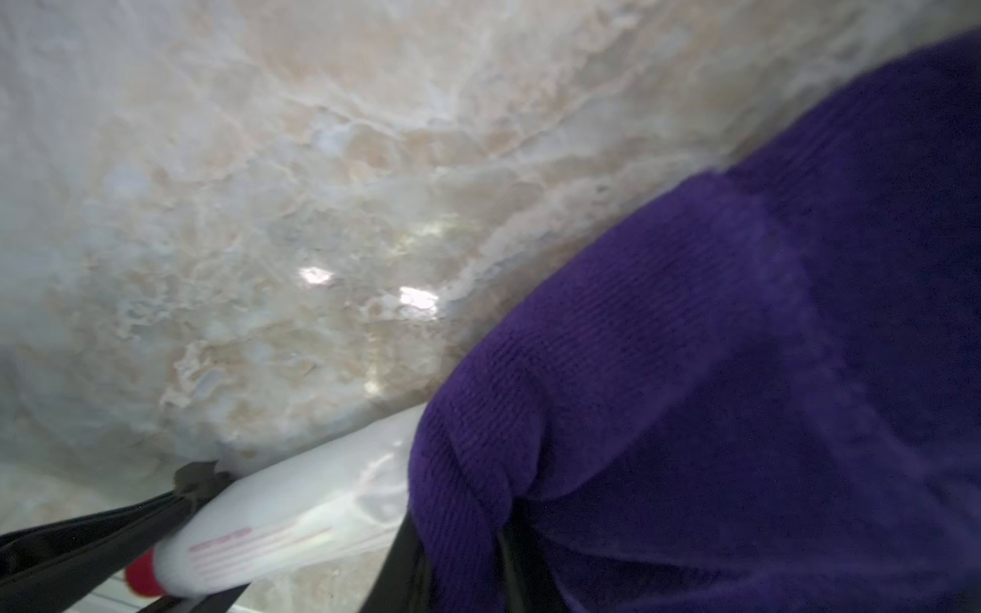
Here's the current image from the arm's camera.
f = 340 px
gap fingertips the red cap located at x=141, y=580 (inches) = 5
in-plane offset from the gripper axis to the white tube located at x=314, y=509 (inches) = 2 to the left / 0 down
